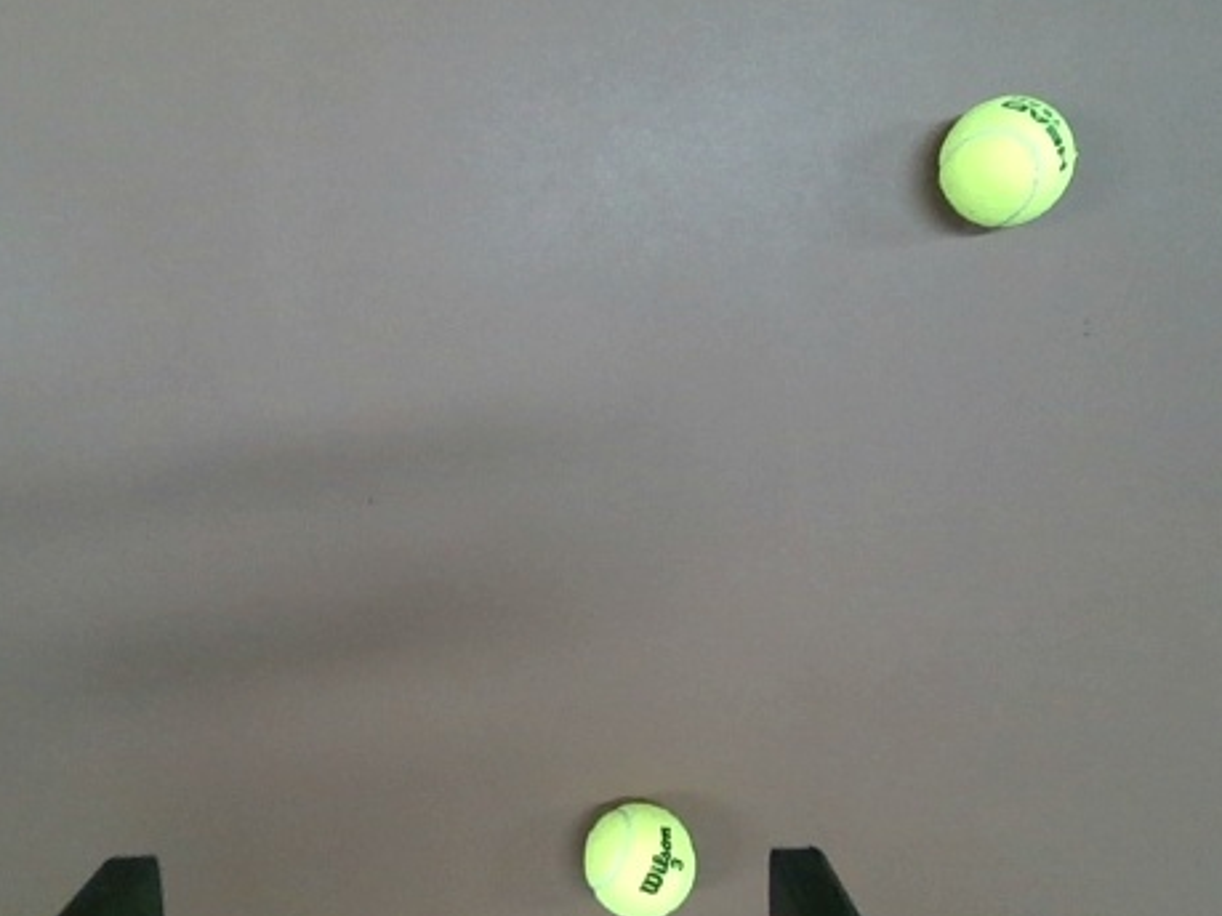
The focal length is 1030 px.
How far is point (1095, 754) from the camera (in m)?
0.656
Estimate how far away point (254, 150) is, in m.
0.580
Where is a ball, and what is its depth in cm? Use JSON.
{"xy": [640, 861], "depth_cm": 61.2}
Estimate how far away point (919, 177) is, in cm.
58.3
